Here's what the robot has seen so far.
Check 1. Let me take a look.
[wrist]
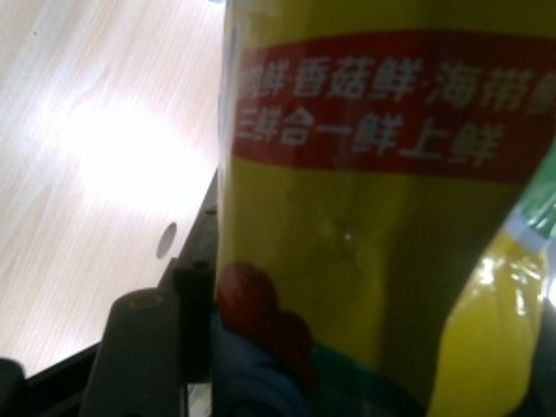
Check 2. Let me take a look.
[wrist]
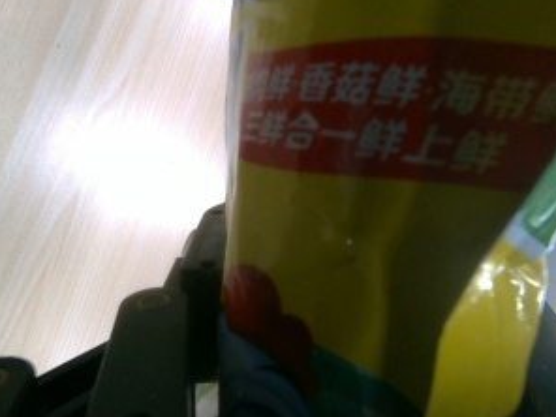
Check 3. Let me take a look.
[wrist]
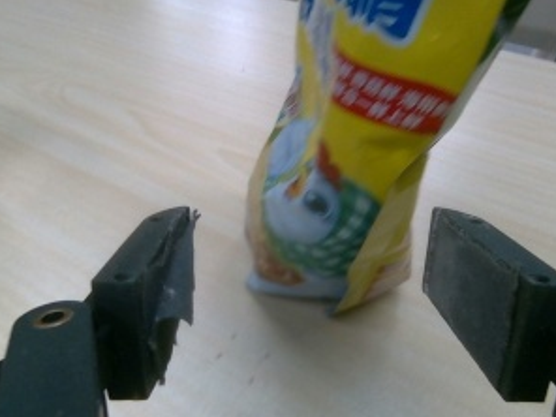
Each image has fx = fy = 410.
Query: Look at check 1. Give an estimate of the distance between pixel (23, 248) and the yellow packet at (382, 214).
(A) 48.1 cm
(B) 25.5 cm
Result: (B) 25.5 cm
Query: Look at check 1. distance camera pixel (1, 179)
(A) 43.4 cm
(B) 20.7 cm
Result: (B) 20.7 cm
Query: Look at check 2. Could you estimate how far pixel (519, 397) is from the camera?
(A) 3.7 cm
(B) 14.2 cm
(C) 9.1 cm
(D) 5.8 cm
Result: (D) 5.8 cm
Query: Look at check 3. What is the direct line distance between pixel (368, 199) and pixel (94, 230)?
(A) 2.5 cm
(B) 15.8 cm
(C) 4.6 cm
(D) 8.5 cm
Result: (B) 15.8 cm
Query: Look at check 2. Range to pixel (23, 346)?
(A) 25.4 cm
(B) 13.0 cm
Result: (A) 25.4 cm
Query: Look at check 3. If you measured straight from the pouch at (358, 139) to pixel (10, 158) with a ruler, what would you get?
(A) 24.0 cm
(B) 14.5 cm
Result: (A) 24.0 cm
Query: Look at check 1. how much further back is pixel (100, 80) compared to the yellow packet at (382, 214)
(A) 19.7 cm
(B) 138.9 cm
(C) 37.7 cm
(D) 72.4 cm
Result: (A) 19.7 cm
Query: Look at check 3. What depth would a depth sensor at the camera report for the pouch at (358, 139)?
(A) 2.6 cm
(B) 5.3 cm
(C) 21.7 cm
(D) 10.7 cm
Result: (D) 10.7 cm
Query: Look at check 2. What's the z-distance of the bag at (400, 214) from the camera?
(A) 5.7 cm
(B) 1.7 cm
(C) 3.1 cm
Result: (A) 5.7 cm
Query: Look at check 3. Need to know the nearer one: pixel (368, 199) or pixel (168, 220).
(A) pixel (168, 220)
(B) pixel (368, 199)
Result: (A) pixel (168, 220)
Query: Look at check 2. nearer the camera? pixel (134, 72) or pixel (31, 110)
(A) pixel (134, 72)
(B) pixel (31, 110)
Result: (B) pixel (31, 110)
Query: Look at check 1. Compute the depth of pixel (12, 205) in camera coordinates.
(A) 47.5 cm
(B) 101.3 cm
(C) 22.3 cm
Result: (C) 22.3 cm
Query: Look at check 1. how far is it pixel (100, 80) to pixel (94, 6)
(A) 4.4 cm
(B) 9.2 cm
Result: (A) 4.4 cm
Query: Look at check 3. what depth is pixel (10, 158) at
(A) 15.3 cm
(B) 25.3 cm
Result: (B) 25.3 cm
